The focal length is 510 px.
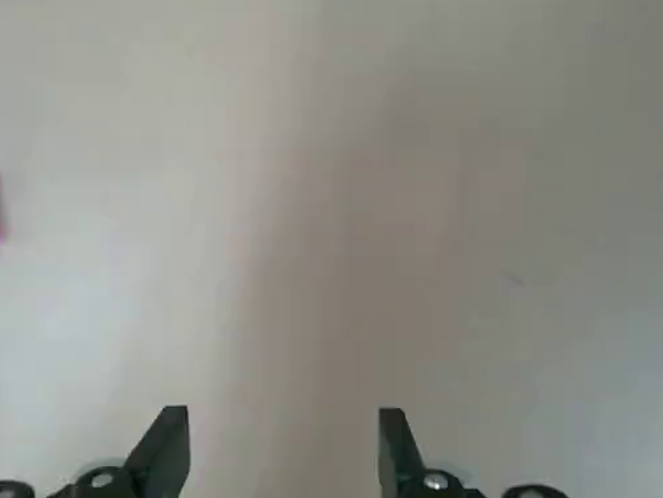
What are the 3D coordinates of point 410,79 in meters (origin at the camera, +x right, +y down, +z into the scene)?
(0.039, -0.084, 0.258)

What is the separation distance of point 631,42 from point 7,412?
37.8 centimetres

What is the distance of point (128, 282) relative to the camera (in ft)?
0.868

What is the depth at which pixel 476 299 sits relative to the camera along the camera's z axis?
0.888 ft

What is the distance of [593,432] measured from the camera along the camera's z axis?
280 millimetres

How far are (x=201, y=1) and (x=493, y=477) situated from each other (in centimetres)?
29.3

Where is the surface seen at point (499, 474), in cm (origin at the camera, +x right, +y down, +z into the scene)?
(9.3, 12.4, 28.1)

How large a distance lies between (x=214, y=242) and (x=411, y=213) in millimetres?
102

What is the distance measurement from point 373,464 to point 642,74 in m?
0.244

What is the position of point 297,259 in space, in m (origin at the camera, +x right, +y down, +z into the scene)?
(-0.018, 0.006, 0.266)

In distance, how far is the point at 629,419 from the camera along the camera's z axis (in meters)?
0.279

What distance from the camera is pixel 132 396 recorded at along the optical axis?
271 mm

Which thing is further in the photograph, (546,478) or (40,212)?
(546,478)

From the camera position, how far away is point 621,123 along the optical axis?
26.3 cm

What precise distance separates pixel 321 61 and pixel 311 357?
152 mm

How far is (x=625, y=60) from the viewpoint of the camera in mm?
260

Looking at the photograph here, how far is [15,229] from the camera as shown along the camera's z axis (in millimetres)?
260

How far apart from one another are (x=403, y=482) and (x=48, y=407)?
0.784ft

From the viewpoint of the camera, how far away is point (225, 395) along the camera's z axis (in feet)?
0.893
